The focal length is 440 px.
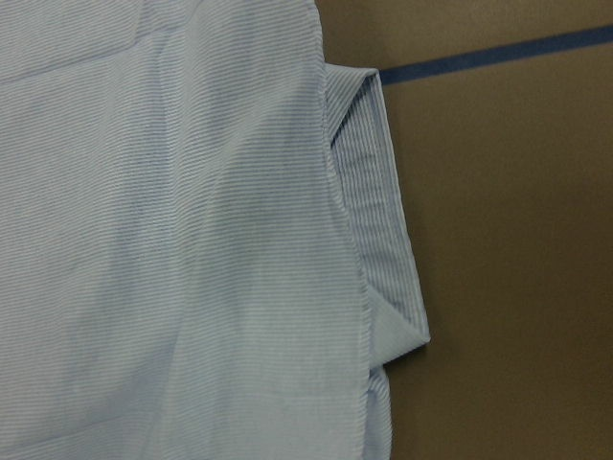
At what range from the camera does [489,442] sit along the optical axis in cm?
24.6

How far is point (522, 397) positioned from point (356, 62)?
21.7 centimetres

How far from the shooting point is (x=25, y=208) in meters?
0.329

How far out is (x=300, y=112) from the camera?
10.60 inches

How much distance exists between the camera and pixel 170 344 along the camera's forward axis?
281 mm

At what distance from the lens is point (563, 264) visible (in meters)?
0.241

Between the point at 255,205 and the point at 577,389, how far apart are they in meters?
0.204

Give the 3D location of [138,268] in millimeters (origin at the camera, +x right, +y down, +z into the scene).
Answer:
(-112, 27, 292)

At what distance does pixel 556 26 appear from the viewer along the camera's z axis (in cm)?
24.7

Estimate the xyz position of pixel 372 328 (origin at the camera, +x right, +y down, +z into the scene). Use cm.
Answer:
(3.7, 5.8, 25.7)

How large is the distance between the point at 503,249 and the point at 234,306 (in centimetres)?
16.0

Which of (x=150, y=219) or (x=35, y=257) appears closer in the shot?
(x=150, y=219)

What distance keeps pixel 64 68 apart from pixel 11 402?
0.803ft

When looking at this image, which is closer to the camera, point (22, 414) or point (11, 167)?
point (22, 414)

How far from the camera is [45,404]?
30.3 cm

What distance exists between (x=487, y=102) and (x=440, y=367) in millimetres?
155

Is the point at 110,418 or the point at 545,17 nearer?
the point at 545,17

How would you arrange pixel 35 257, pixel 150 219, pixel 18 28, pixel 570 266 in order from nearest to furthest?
pixel 570 266 < pixel 150 219 < pixel 35 257 < pixel 18 28

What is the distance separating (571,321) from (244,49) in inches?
9.72

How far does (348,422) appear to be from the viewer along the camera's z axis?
0.254 meters

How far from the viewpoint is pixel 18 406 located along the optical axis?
12.17 inches

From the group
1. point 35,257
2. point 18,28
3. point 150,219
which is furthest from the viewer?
point 18,28

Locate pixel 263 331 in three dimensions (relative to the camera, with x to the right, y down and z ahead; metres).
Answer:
(-0.026, 0.062, 0.267)
